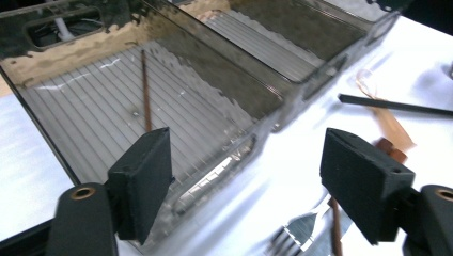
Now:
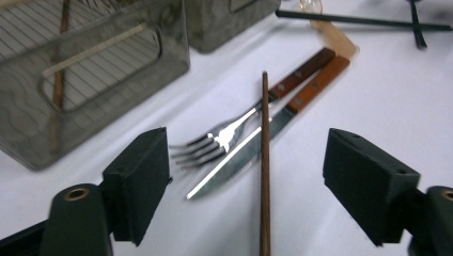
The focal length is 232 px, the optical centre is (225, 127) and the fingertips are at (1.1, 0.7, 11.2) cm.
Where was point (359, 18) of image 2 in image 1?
[414, 106]
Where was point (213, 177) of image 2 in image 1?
out of view
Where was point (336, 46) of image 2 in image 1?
[393, 137]
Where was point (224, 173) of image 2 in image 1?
out of view
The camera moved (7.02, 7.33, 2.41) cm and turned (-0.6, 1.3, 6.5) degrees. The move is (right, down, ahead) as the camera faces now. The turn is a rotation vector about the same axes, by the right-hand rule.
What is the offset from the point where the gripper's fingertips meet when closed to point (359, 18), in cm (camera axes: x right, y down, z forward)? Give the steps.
Match in image 1: (414, 106)
Lens distortion: small
With the camera's turn undone = (414, 106) rotated by (0.6, -1.3, -6.5) degrees = (402, 83)
Disparity in y = 83 − 18 = 65 px
Pixels from centre = 83 − 127 = -44 px
Depth = (focal length × move down − pixels from centre × move ahead) ÷ disparity = (232 × 7.33 − (-44) × 2.41) ÷ 65 = (1700.56 − (-106.04)) ÷ 65 = 1806.6 ÷ 65 = 27.8 cm
Right of the camera ≈ 16.3 cm
Down from the camera ≈ -13.2 cm
Offset = (right, down, depth) − fingertips = (16.3, -13.2, 27.8) − (1.1, 0.7, 11.2) = (15.2, -13.9, 16.6) cm
Is that point where the fingertips would close? no
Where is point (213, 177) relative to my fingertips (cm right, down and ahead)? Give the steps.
Match in image 1: out of view, so can't triangulate
Estimated depth ≈ 15.6 cm
Right of the camera = (x − centre x) × depth ÷ focal length = (213 − 225) × 15.6 ÷ 232 = -0.8 cm
Down from the camera = (y − centre y) × depth ÷ focal length = (177 − 127) × 15.6 ÷ 232 = 3.4 cm
Offset = (right, down, depth) − fingertips = (-0.8, 3.4, 15.6) − (1.1, 0.7, 11.2) = (-1.9, 2.7, 4.4) cm
Is that point where the fingertips would close? no
